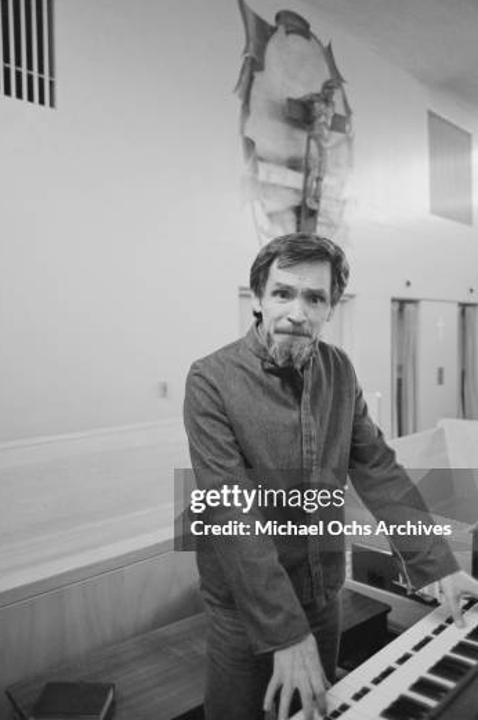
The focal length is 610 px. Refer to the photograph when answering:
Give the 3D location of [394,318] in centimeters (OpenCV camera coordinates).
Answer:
(149, -40, 583)

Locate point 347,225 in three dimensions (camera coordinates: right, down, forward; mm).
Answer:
(884, -1092, 4965)

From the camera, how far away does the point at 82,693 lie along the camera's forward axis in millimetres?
1454

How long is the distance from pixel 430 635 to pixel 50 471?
57.1 inches

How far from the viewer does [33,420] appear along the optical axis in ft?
10.2

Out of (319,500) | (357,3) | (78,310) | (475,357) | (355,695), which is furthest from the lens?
(475,357)

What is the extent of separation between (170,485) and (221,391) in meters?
1.21

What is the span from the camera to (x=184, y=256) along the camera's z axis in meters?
3.80

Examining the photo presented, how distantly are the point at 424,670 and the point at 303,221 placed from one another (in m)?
3.73

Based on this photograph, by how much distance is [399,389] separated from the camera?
602cm

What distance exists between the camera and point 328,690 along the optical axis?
1.03 meters

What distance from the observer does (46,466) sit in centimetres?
220

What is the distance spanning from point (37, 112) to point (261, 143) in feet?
5.44

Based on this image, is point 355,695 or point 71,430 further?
point 71,430

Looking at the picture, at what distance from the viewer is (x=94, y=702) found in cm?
141

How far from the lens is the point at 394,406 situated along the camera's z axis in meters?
5.75

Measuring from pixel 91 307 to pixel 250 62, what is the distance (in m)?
2.11

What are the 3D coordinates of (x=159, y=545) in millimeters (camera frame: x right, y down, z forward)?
(-225, 523, 1708)

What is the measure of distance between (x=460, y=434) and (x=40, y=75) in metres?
3.13

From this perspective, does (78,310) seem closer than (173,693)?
No

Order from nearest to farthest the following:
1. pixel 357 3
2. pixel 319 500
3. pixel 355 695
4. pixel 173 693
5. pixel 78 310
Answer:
pixel 355 695 → pixel 319 500 → pixel 173 693 → pixel 78 310 → pixel 357 3

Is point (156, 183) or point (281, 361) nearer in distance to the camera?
point (281, 361)

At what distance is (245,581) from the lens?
1055 millimetres
